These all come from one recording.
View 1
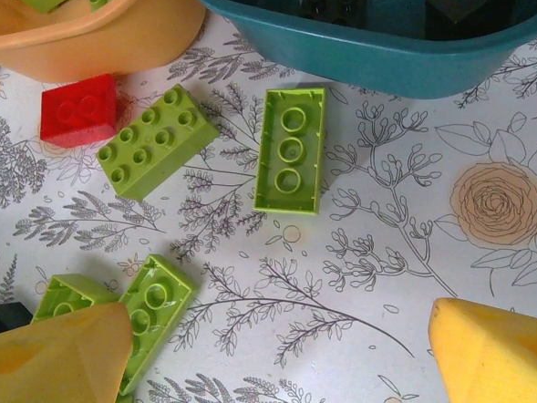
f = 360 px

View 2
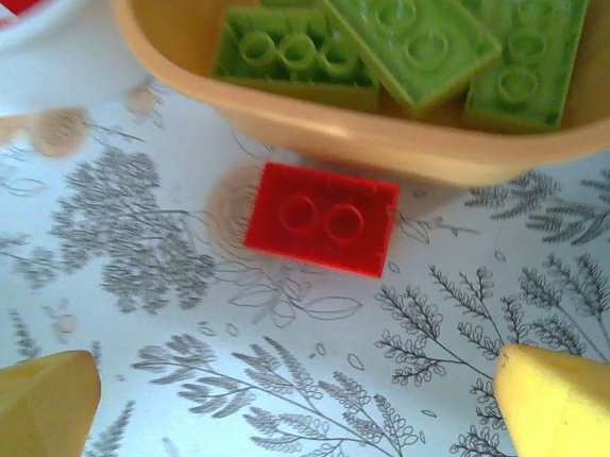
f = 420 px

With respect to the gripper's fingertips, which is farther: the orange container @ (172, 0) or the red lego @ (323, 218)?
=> orange container
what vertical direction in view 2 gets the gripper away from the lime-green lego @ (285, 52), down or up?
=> down
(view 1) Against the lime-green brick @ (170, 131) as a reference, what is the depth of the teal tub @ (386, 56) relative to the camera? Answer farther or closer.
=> closer
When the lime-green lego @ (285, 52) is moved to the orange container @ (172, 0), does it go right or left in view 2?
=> left
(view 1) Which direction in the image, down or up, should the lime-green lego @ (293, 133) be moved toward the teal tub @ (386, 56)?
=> up
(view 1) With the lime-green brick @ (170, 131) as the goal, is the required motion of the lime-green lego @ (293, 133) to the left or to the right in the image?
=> left
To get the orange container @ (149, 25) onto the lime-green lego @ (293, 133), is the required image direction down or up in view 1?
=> down
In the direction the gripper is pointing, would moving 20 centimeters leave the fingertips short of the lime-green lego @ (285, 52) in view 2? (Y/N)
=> N
